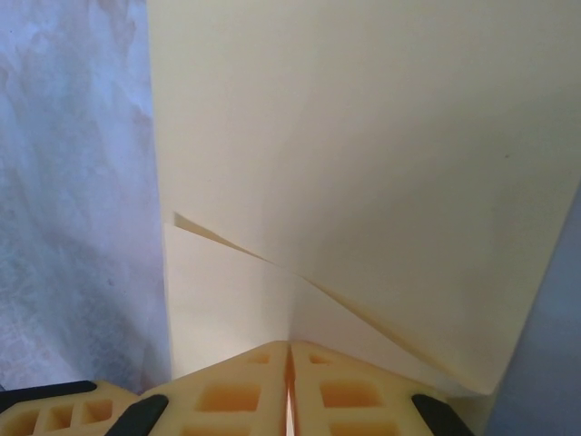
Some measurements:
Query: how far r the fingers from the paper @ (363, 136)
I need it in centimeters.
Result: 5.9
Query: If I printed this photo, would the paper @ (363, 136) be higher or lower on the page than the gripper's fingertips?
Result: higher
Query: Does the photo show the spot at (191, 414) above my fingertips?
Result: no
